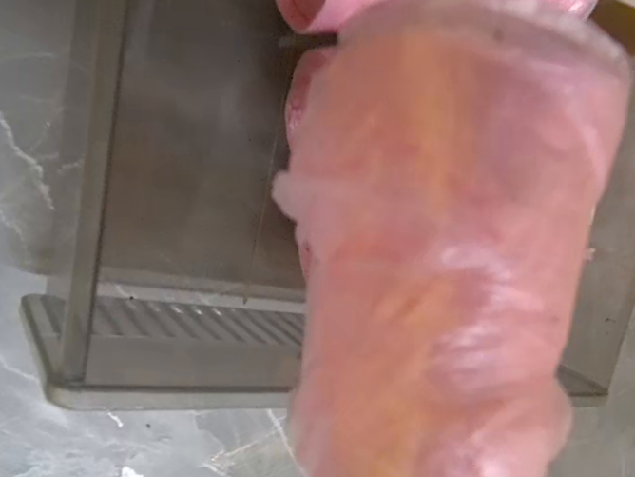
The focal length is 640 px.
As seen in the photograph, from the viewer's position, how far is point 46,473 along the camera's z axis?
19.7cm

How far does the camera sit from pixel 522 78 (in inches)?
3.04

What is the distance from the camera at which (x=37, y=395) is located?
0.194 metres

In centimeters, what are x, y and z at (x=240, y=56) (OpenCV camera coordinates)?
(-2.3, -5.1, 21.2)

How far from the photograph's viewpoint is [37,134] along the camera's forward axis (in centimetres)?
18.7

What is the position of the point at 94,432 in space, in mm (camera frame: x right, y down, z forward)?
(-71, 59, 203)

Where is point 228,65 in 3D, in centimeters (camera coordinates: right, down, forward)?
(-2.7, -4.8, 21.1)

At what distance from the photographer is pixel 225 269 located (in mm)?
217

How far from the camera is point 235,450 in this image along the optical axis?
227mm

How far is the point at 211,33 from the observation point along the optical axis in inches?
8.16

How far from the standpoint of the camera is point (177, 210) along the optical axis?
0.208 m

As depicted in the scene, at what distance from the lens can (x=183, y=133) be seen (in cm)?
20.7
